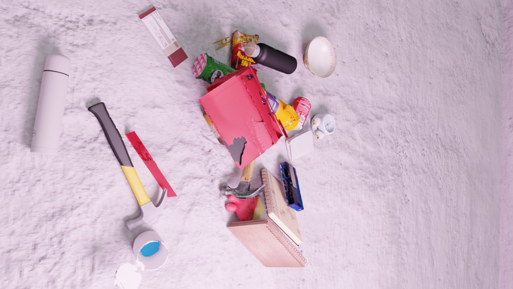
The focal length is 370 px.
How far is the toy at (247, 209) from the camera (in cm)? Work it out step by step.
Edge pixels: (225, 207), (265, 208)
Real size across the view ≈ 12.2 cm
Apparent size = sqrt((265 - 225)^2 + (208 - 207)^2) = 40 px
Depth = focal length * real size / apparent size = 370 * 12.2 / 40 = 112.8 cm
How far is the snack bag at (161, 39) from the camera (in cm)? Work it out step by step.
Edge pixels: (145, 11), (181, 62)
Real size across the view ≈ 17.0 cm
Apparent size = sqrt((181 - 145)^2 + (62 - 11)^2) = 62 px
Depth = focal length * real size / apparent size = 370 * 17.0 / 62 = 101.5 cm
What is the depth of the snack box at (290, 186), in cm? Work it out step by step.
Edge pixels: (286, 161), (296, 210)
Real size across the view ≈ 16.2 cm
Apparent size = sqrt((296 - 286)^2 + (210 - 161)^2) = 50 px
Depth = focal length * real size / apparent size = 370 * 16.2 / 50 = 119.9 cm
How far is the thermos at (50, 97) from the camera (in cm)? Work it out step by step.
Edge pixels: (59, 54), (43, 153)
Real size across the view ≈ 22.3 cm
Apparent size = sqrt((59 - 43)^2 + (153 - 54)^2) = 100 px
Depth = focal length * real size / apparent size = 370 * 22.3 / 100 = 82.5 cm
